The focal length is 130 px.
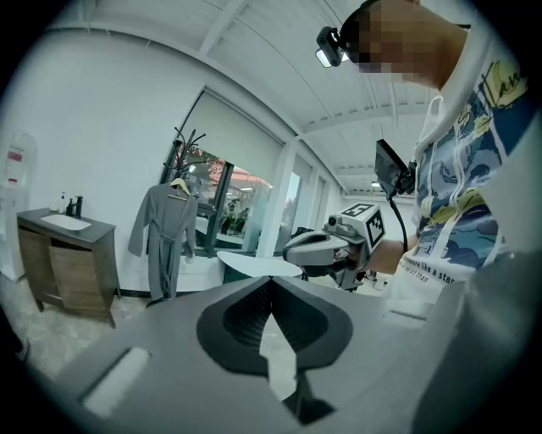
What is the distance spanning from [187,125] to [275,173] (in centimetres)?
145.8

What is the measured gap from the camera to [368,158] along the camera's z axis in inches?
83.81

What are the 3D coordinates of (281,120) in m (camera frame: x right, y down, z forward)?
(0.170, -1.501, 1.764)

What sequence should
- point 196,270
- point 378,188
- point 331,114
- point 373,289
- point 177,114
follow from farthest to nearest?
point 378,188 > point 373,289 > point 331,114 > point 196,270 > point 177,114

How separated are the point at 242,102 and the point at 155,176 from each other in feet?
4.640

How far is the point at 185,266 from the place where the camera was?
1.206m

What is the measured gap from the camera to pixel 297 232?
8.060 ft

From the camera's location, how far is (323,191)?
3194mm

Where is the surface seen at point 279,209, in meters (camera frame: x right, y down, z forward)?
(0.128, -0.082, 2.004)

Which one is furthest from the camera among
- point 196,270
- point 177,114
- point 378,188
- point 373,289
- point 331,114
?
point 378,188

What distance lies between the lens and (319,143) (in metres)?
2.264

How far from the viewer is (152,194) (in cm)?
67.5

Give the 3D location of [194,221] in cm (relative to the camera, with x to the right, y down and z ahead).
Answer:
(-67.8, 6.0, 103.4)

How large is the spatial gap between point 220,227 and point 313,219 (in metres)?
2.201

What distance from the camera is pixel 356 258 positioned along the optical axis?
188 millimetres

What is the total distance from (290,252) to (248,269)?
4.843ft

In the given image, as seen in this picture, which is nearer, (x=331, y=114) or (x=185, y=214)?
(x=185, y=214)

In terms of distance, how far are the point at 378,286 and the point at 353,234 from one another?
3.649 meters

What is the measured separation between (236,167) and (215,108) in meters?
0.855

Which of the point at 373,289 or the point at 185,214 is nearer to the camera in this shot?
the point at 185,214

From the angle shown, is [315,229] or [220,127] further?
[315,229]

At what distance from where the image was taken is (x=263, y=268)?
1.655 metres

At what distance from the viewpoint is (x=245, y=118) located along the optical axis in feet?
5.184
